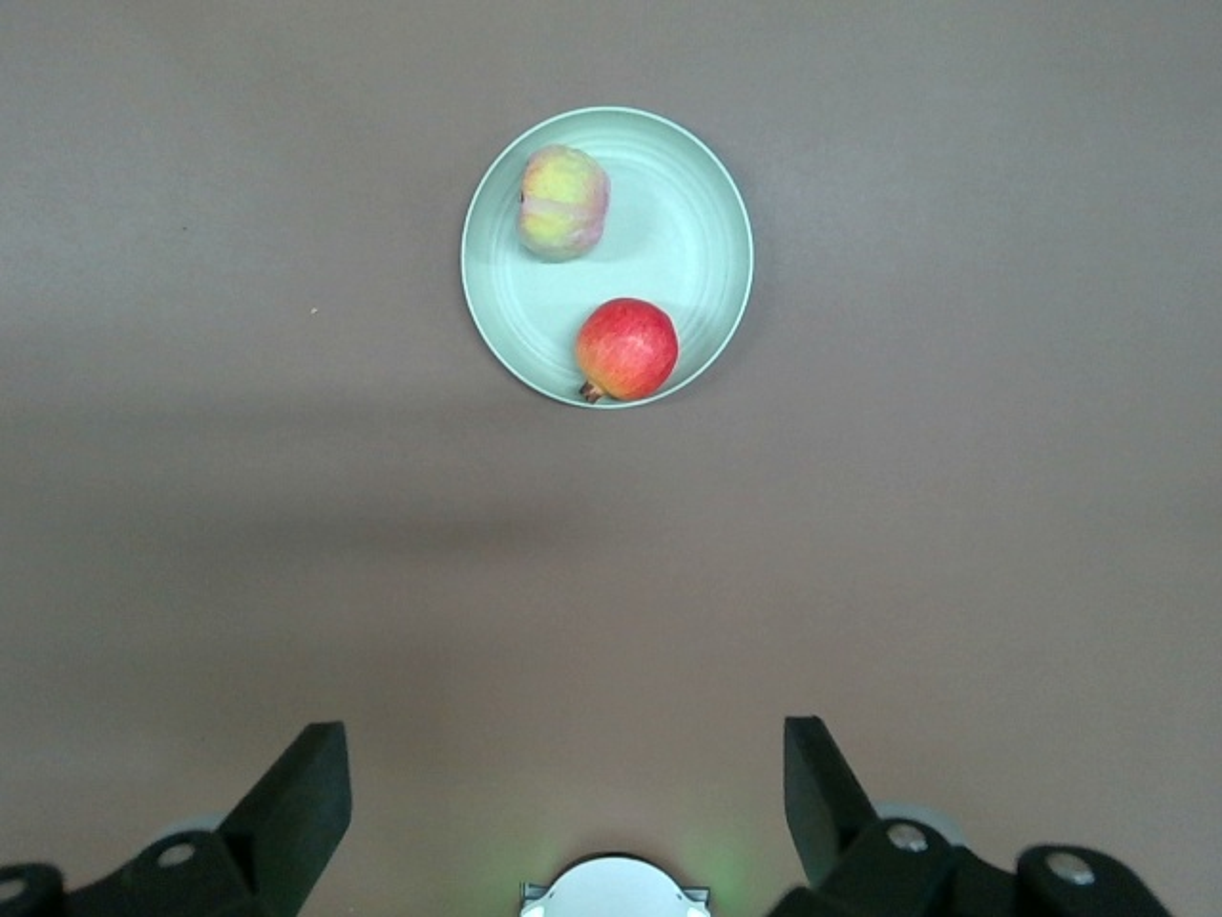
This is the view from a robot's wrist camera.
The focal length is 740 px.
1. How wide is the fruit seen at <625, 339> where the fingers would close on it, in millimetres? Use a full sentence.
The true width of the fruit seen at <625, 339> is 74 millimetres.
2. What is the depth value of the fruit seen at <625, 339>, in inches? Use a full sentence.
Relative to the camera, the fruit seen at <625, 339> sits at a depth of 21.2 inches.
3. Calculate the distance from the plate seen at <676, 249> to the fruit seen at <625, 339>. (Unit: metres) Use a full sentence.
The distance from the plate seen at <676, 249> to the fruit seen at <625, 339> is 0.099 metres.
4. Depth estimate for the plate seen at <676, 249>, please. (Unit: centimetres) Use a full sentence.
The plate seen at <676, 249> lies at roughly 58.3 centimetres from the camera.
